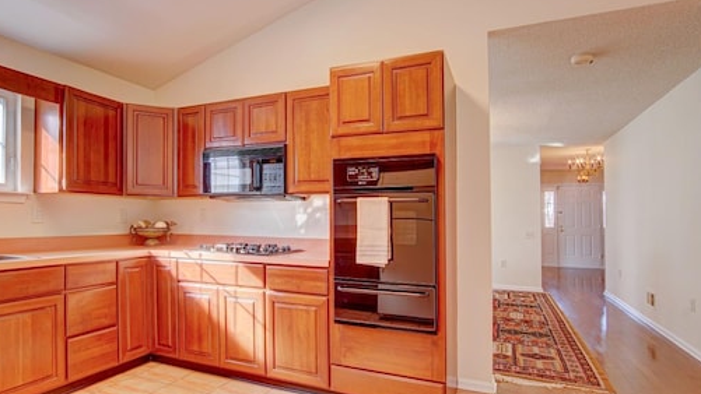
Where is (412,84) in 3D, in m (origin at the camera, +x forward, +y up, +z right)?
(2.43, 0.66, 0.36)

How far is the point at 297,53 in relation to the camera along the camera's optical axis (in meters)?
3.37

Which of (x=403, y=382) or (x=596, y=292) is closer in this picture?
(x=403, y=382)

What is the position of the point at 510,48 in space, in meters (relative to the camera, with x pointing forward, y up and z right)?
(3.13, 1.11, 1.18)

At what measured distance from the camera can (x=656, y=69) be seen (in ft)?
11.9

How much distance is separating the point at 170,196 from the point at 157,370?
147 centimetres

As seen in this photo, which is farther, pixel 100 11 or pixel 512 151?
pixel 512 151

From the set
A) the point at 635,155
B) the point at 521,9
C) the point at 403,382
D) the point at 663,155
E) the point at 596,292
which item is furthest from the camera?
the point at 596,292

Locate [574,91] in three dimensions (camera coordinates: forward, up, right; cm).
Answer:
(422, 105, 222)

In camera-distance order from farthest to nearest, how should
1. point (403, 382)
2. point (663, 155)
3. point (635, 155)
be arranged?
point (635, 155) → point (663, 155) → point (403, 382)

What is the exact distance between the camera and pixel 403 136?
2.45 meters

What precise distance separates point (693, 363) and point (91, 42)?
5552 mm

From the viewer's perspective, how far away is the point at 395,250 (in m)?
2.42

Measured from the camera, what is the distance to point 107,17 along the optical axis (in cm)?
281

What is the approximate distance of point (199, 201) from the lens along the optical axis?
3749 millimetres

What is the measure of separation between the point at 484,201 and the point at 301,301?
141 centimetres

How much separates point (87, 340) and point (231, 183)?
59.7 inches

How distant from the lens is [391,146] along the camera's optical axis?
8.11 ft

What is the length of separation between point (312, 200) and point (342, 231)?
2.77 feet

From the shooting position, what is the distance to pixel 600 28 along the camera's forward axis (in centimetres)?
285

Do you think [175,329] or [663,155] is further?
[663,155]

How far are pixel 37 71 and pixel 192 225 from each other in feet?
5.69

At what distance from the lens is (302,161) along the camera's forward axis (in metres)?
3.05
